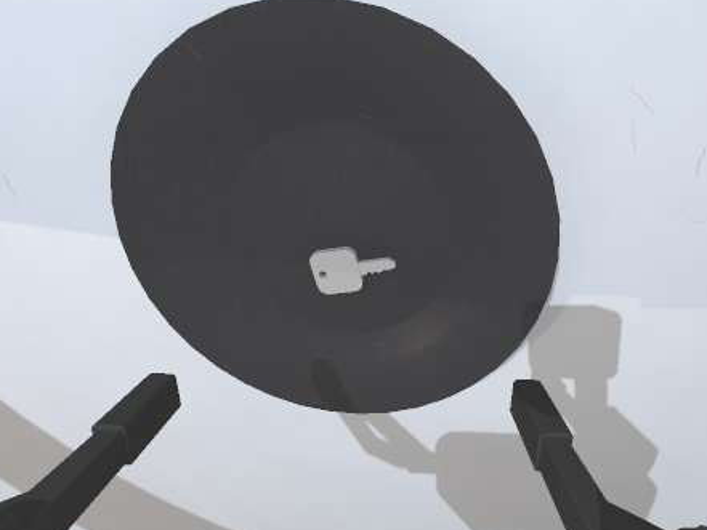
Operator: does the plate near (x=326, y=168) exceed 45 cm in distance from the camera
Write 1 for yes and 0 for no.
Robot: 0
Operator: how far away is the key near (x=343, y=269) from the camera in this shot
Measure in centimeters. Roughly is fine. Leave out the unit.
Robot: 20
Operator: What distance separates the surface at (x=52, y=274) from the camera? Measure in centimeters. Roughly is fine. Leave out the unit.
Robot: 25
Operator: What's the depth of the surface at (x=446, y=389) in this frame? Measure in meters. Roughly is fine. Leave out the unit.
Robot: 0.21
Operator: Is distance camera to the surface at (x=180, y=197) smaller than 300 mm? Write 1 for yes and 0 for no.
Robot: 1
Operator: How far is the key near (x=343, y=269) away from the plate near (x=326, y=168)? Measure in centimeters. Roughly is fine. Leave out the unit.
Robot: 5
